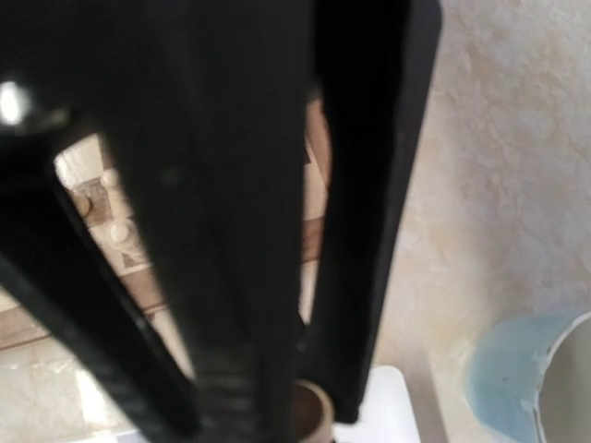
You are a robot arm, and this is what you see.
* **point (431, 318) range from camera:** 286 millimeters
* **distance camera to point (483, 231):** 299 millimeters
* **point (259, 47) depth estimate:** 36 millimeters
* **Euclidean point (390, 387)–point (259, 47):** 273 millimeters
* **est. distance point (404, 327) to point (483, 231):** 84 millimeters
